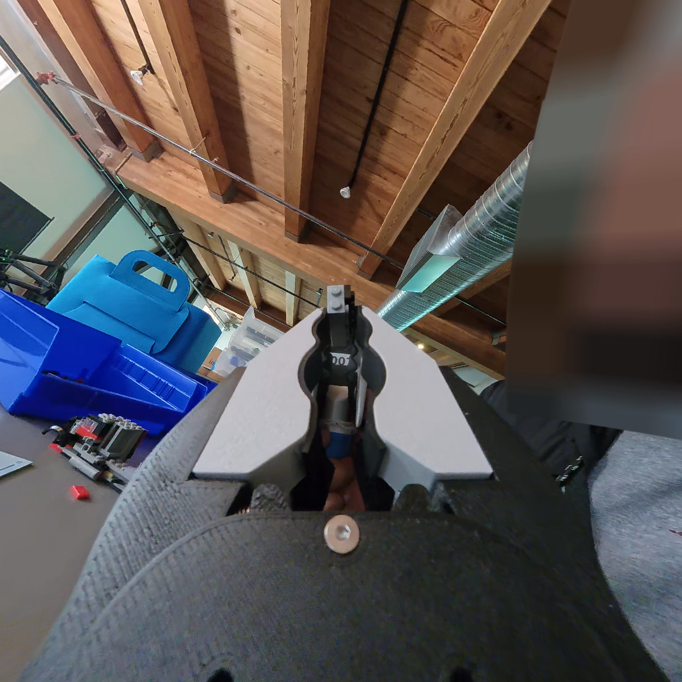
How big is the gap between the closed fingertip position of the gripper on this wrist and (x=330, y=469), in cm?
13.8

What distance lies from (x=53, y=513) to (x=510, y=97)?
112.48 inches

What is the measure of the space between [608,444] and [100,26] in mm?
4899

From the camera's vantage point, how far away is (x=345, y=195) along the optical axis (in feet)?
10.192

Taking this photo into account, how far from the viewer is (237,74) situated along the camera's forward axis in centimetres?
267.0

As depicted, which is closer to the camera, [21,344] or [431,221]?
[21,344]

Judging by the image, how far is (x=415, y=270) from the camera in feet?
7.885

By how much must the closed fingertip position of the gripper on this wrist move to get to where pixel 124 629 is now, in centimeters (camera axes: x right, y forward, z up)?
(-3.1, -11.2, -5.7)

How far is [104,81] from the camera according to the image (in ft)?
10.214

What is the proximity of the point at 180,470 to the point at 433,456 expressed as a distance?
5.8 cm

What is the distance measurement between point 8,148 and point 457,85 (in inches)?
179.06

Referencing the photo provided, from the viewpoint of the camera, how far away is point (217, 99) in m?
3.013

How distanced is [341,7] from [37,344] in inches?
109.19

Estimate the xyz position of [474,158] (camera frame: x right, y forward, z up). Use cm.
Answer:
(112.4, 241.2, 153.4)

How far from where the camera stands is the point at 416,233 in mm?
3472

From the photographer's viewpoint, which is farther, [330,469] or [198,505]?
[330,469]

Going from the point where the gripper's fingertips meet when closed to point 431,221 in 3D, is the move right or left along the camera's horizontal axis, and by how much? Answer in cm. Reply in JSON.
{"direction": "right", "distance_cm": 100.4}

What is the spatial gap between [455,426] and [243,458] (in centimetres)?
5.3

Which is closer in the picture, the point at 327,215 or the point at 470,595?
the point at 470,595

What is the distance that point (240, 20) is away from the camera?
2254mm

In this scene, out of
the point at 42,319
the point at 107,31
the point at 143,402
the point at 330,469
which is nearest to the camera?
the point at 330,469

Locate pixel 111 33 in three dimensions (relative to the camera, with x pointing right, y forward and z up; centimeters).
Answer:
(-230.2, 286.4, 308.0)

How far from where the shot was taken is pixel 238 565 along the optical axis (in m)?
0.047

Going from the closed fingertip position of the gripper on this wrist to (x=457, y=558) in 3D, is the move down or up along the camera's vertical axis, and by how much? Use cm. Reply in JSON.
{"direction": "down", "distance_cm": 5.2}

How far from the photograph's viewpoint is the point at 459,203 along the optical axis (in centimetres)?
283.4

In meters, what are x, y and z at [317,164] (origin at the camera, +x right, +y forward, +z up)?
(-0.264, 3.197, 1.975)

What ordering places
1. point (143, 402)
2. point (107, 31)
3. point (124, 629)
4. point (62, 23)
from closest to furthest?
point (124, 629) → point (143, 402) → point (62, 23) → point (107, 31)
